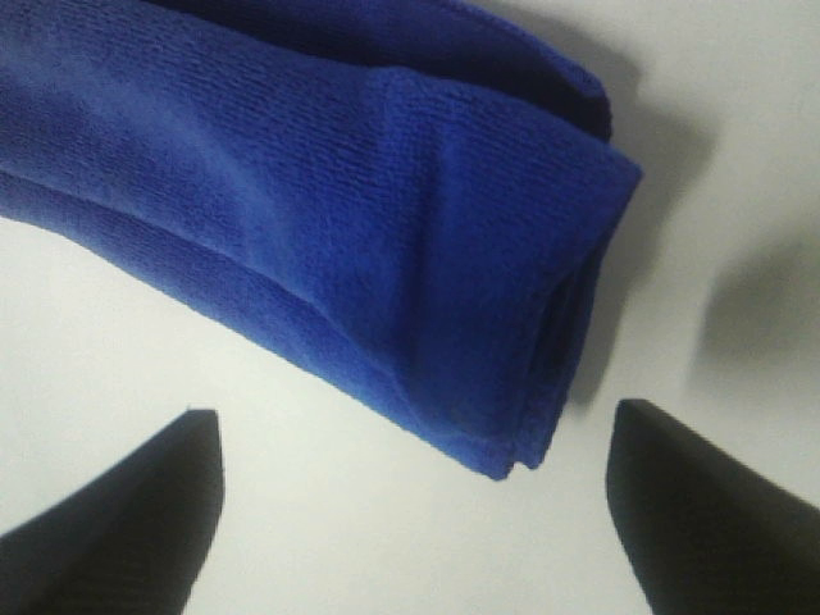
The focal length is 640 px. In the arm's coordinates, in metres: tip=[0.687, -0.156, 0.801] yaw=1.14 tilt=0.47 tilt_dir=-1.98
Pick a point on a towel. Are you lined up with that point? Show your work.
Towel: pixel (382, 186)
Going straight down, the gripper lands at: (497, 343)
Error right in the picture ≈ -0.014 m
Error up in the picture ≈ 0.047 m
Picture right, in the arm's axes = (cos(yaw), sin(yaw)) = (cos(1.14), sin(1.14)) = (0.418, 0.909)
Picture up, in the arm's axes = (-sin(yaw), cos(yaw)) = (-0.909, 0.418)
Move = error right * picture right + error up * picture up = -0.014 * (0.418, 0.909) + 0.047 * (-0.909, 0.418) = (-0.049, 0.007) m
Target = tip + move = (0.687, -0.156) + (-0.049, 0.007) = (0.638, -0.149) m
Distance to move = sqrt((-0.049)^2 + 0.007^2) = 0.049 m
Lined up (within 0.02 m)? 0.049 >= 0.02, so no
